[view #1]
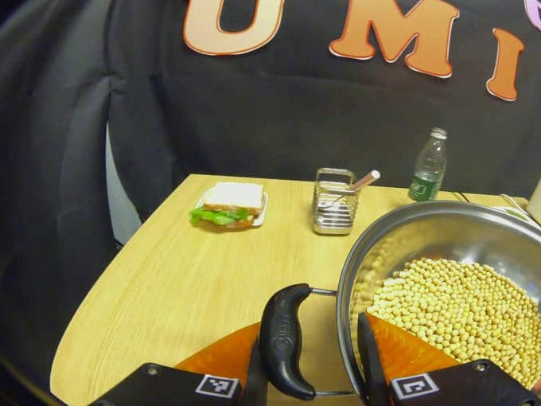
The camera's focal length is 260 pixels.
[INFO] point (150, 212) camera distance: 820 mm
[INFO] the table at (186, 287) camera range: 316 mm
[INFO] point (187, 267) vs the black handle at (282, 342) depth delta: 256 mm
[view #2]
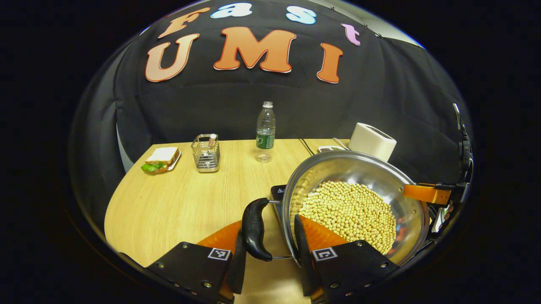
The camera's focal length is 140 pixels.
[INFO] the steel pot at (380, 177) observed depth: 199 mm
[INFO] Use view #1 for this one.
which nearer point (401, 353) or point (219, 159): point (401, 353)
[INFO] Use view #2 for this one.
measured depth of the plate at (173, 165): 378 mm
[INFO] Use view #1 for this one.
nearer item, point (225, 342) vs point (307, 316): point (225, 342)
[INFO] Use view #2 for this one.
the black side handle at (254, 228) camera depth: 100 mm
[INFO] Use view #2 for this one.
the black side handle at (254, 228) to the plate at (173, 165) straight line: 428 mm
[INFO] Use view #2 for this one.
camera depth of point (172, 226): 201 mm
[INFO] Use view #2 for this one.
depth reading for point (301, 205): 181 mm
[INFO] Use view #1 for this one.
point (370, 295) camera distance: 170 mm
